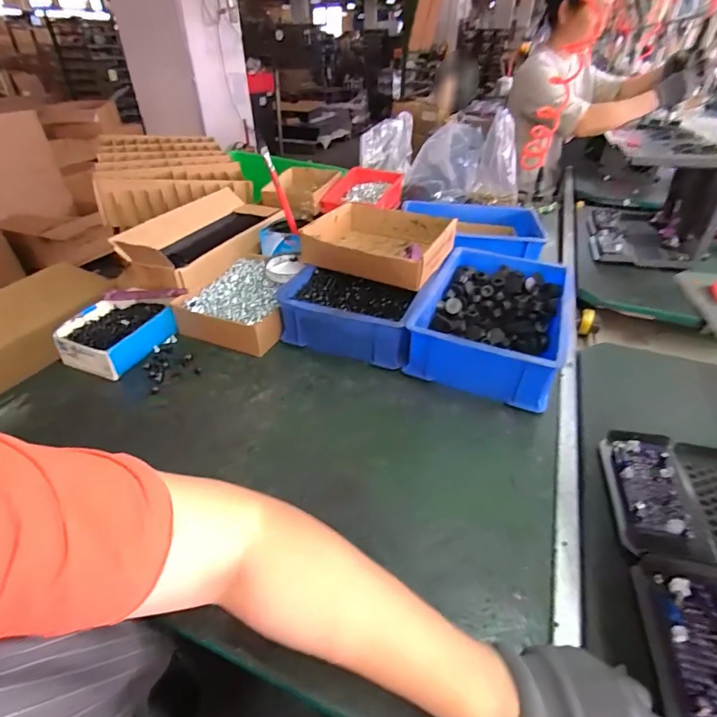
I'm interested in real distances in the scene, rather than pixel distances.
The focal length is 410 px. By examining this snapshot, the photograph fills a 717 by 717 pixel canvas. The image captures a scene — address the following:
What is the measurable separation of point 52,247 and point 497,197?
2.130 meters

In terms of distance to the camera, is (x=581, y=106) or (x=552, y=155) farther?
(x=552, y=155)

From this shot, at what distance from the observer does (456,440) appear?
495mm

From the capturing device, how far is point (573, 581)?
0.371m

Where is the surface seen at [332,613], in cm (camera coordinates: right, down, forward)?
(-1.7, 16.5, 26.5)

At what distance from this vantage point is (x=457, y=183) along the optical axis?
3.546 ft

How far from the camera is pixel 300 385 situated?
1.872 feet

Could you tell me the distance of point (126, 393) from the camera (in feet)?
1.823

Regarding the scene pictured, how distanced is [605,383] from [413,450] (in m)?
0.276

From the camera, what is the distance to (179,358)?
609 millimetres

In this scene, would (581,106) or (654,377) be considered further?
(581,106)

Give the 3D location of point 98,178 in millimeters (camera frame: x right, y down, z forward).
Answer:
(-515, -356, 812)

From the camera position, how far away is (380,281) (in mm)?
640

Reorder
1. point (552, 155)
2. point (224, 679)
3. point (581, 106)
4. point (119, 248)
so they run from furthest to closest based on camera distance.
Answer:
point (552, 155) → point (581, 106) → point (119, 248) → point (224, 679)

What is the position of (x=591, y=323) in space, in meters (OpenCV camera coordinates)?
(0.432, -0.065, 0.759)

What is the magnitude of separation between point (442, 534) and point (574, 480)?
0.557 feet

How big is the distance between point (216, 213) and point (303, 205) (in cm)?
18.4

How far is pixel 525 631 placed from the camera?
0.333m

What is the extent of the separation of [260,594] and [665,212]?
1190 millimetres

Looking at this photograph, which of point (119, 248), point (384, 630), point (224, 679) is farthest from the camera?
point (119, 248)

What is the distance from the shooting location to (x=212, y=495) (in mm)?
273

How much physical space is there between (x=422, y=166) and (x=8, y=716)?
1.107 m

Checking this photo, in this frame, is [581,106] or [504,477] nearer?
[504,477]
